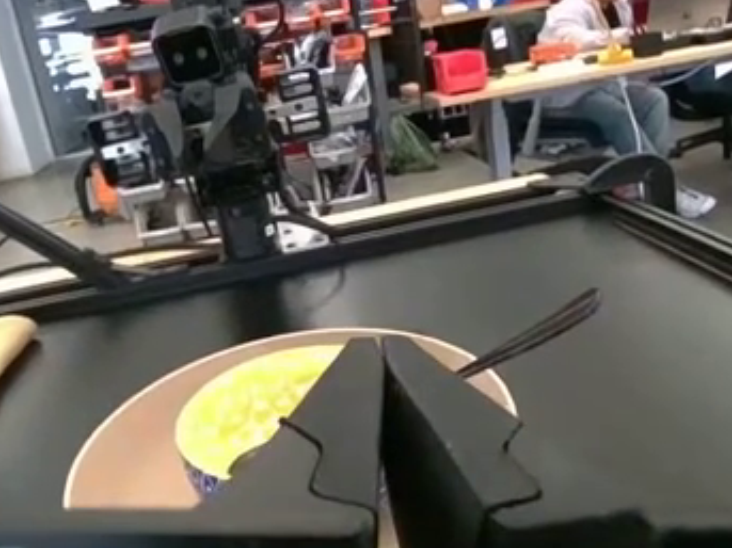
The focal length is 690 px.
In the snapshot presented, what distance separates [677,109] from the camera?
3.09m

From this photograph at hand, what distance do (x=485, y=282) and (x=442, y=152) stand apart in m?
3.25

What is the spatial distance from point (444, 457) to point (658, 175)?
708 millimetres

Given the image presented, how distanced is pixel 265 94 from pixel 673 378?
350 mm

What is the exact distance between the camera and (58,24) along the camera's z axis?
14.703 ft

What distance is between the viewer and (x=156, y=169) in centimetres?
51.8

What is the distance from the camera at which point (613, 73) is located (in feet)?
6.78

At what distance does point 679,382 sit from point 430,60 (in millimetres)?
2006

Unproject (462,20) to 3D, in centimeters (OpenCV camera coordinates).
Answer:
(46.5, -124.9, 340.2)

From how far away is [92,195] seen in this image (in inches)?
131.37

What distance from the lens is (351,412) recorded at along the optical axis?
0.255ft

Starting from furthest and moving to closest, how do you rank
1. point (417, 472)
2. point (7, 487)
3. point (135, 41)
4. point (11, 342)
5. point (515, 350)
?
point (135, 41) > point (11, 342) > point (515, 350) > point (7, 487) > point (417, 472)

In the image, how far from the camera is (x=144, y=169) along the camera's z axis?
0.54 meters

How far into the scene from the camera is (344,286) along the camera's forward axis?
0.64 metres

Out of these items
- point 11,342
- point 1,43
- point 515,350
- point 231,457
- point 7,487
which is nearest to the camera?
point 231,457

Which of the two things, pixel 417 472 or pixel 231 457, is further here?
pixel 231 457

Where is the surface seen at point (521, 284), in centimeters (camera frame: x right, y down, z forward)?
(12.7, 0.8, 58.5)

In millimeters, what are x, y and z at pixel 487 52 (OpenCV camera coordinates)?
(416, -769, 2408)

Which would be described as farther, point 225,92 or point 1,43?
point 1,43

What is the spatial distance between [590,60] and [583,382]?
2.00m

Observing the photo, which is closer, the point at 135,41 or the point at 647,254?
the point at 647,254

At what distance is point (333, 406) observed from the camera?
7.9cm

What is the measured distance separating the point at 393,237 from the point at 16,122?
4.74m
